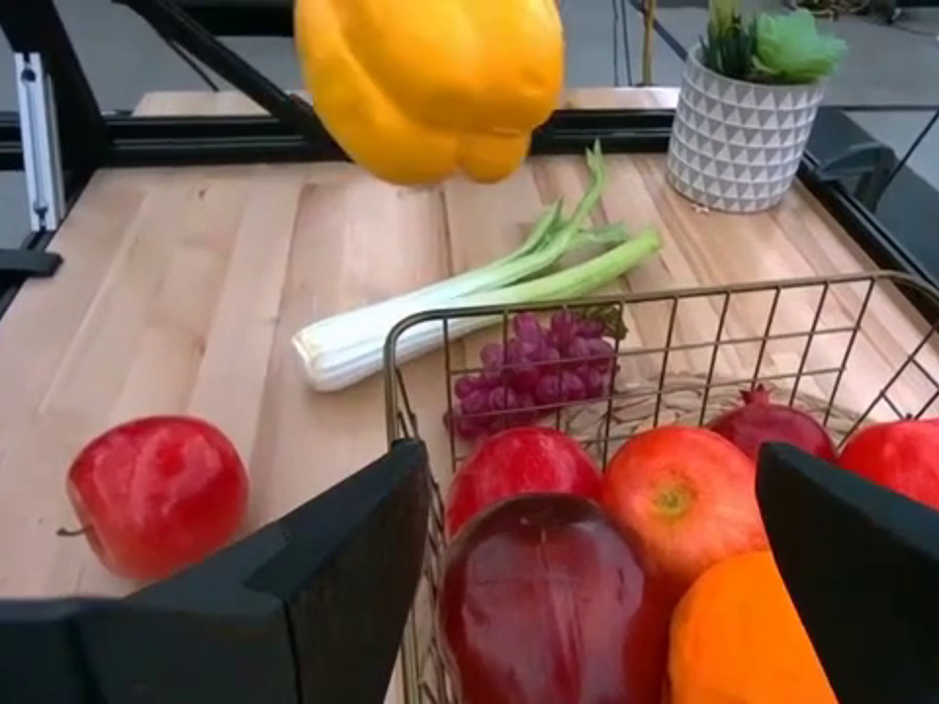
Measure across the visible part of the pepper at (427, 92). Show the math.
Real size ≈ 7.3 cm
Endpoints: (308, 92), (562, 92)
Size in pixels = 562 − 308 = 254 px
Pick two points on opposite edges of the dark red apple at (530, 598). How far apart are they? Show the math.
Real size ≈ 7.7 cm
Endpoints: (441, 598), (671, 598)
Size in pixels = 671 − 441 = 230 px
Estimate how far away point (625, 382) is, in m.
0.441
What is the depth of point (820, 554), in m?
0.087
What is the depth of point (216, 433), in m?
0.328
